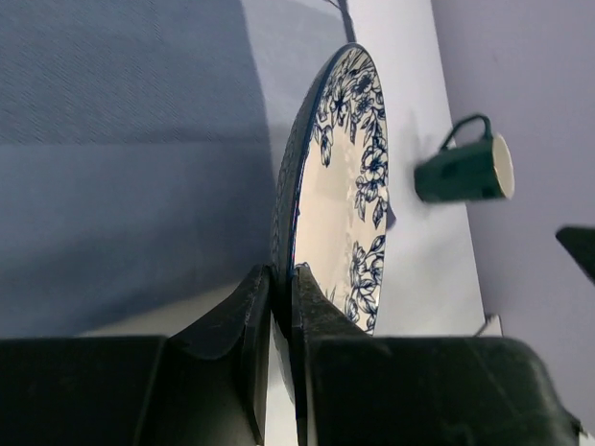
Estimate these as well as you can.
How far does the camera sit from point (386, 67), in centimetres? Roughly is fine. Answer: Roughly 50 cm.
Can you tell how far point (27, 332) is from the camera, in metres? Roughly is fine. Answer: Roughly 0.18 m.
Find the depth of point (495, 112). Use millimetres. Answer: Roughly 671 mm.
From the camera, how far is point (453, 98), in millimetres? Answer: Roughly 715 mm.
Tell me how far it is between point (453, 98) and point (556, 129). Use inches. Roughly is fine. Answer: Roughly 7 in.
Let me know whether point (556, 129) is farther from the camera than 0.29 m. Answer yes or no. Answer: Yes.
